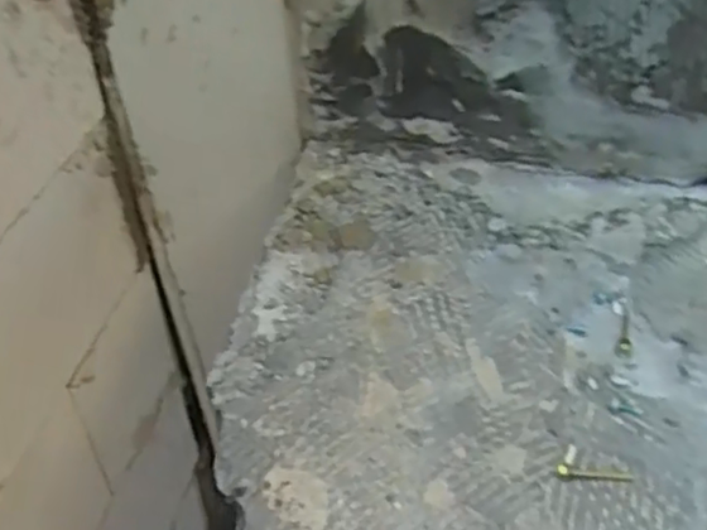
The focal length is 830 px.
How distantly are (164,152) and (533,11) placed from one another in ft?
1.387

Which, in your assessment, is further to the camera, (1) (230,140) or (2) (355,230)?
(1) (230,140)

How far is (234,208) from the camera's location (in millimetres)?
930

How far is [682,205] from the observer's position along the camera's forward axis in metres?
0.737

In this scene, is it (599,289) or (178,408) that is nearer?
(599,289)

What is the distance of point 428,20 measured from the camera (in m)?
0.731

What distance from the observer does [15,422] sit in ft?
2.534

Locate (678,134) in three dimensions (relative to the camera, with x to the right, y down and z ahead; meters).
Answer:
(0.287, -0.115, 0.731)

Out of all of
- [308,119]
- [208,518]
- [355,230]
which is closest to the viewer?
[355,230]

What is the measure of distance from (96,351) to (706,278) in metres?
0.615

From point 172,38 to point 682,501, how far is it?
619 mm

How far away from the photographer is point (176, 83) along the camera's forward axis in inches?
33.30

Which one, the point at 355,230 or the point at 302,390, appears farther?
the point at 355,230

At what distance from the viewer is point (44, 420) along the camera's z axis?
82.2 centimetres

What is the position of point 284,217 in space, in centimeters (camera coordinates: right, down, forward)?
(-6.2, -4.2, 74.9)

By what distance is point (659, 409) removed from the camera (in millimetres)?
578

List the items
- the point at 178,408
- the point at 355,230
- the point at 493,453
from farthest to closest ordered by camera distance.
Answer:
1. the point at 178,408
2. the point at 355,230
3. the point at 493,453

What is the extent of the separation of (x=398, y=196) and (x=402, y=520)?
32.7cm

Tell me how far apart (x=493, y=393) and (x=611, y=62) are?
30.8 centimetres

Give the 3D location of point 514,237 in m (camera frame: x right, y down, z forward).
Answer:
(0.139, -0.023, 0.720)

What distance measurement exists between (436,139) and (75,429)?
0.483 m

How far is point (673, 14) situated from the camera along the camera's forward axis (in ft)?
2.183

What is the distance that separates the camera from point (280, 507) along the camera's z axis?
53.2 cm
